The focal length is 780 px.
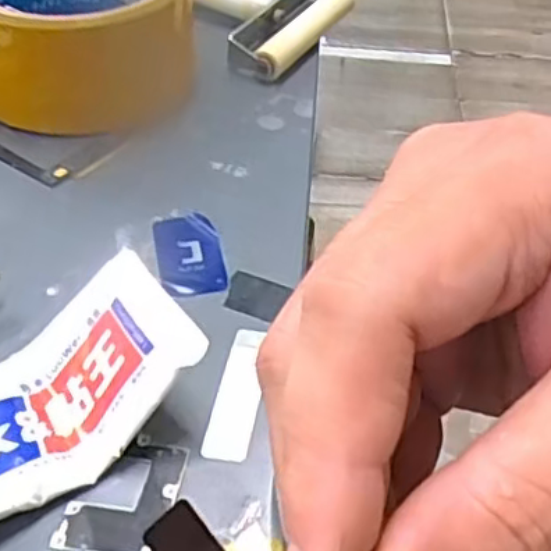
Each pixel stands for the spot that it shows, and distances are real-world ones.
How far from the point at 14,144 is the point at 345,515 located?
24.1 cm

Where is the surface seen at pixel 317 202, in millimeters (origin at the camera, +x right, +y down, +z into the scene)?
(79, -135, 1418)

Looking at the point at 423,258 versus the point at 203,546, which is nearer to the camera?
the point at 423,258

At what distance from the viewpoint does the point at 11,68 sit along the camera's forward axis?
325mm

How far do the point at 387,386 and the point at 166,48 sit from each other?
0.239 m

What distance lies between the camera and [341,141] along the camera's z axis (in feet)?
4.907

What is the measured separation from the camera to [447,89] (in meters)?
1.677

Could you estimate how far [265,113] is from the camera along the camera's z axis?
0.338m

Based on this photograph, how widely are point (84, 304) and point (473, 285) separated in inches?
5.28

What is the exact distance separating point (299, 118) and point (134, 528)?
0.609 feet

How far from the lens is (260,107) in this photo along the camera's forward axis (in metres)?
0.340

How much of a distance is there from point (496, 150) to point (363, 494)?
6.6 cm

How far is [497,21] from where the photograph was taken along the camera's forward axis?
1.914 m

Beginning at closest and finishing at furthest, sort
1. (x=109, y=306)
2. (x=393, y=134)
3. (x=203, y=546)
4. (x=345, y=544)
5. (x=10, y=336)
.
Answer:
1. (x=345, y=544)
2. (x=203, y=546)
3. (x=109, y=306)
4. (x=10, y=336)
5. (x=393, y=134)

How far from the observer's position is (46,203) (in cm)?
29.6

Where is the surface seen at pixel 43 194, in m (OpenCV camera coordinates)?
(-0.085, -0.031, 0.300)

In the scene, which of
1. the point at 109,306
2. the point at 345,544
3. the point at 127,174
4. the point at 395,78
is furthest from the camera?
the point at 395,78

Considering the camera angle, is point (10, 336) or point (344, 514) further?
point (10, 336)

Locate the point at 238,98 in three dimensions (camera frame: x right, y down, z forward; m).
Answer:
(-0.016, -0.080, 0.348)

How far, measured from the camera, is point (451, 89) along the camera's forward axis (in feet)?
5.557

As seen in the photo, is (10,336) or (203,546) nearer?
(203,546)

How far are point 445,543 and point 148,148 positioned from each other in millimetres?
225

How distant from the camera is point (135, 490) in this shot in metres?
0.218
